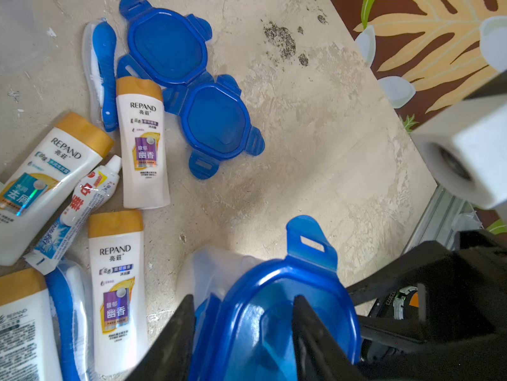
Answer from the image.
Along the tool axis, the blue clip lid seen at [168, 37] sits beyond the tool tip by nine inches.
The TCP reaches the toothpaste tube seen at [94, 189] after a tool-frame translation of five inches left, zero inches up and four inches forward.
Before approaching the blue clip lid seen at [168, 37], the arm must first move three inches left and five inches up.
